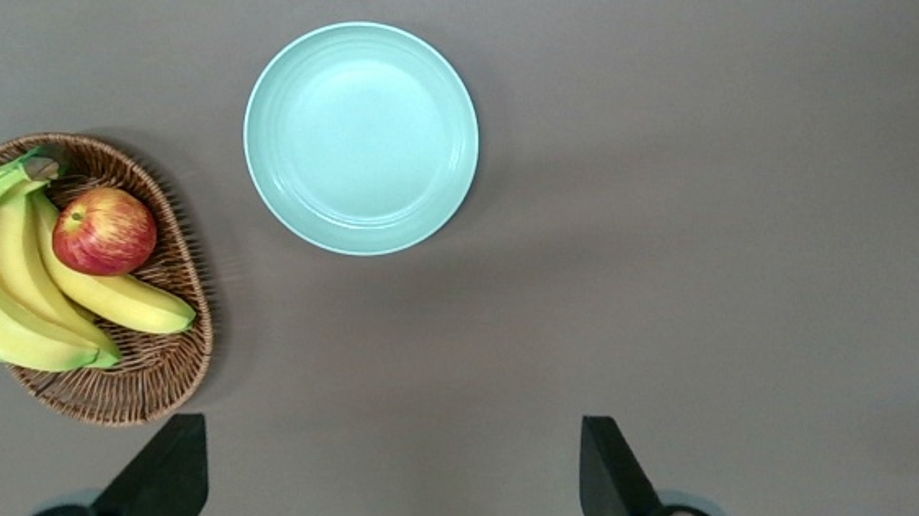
measured depth of the pale mint-green plate at [359, 134] = 549 mm
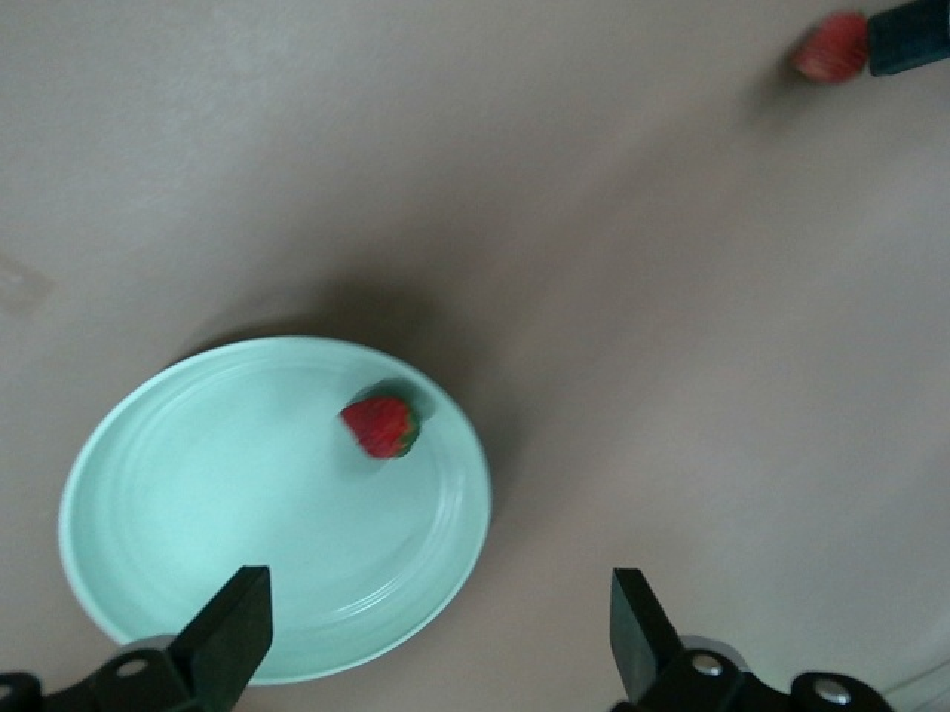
measured depth of the red strawberry at [383, 423] = 272 mm
